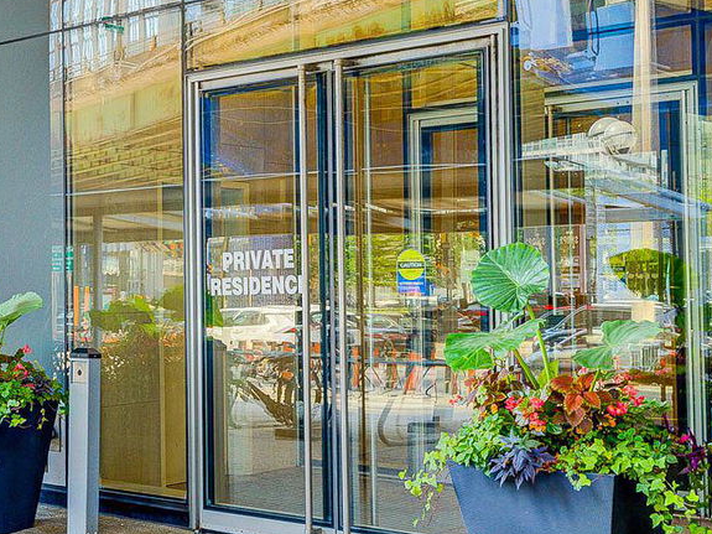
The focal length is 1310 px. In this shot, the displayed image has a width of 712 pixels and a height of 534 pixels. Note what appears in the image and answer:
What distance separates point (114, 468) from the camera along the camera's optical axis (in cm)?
731

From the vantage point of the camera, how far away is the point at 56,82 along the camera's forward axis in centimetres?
743

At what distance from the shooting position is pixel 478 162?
5.96 m

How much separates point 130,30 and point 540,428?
11.9 ft

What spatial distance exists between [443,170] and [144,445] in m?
2.38

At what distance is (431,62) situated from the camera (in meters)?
6.11

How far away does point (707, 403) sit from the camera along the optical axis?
5439 millimetres

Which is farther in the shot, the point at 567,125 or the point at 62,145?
the point at 62,145

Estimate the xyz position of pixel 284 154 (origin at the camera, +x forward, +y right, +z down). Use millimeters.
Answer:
(6544, -357, -560)

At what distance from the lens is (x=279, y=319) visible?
653 cm

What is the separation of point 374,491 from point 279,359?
781 mm

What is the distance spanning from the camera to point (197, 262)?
6852mm

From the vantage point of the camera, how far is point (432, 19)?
6082mm

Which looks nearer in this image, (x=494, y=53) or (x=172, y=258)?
(x=494, y=53)

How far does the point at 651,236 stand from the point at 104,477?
343 centimetres

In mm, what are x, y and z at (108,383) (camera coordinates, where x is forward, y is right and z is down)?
(7306, -1386, 662)

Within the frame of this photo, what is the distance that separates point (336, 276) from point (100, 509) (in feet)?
7.00

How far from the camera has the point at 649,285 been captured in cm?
550

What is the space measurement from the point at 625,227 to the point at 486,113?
81 cm

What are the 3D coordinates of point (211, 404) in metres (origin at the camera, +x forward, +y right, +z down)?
(6.83, -0.75, 0.71)

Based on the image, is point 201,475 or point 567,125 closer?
point 567,125
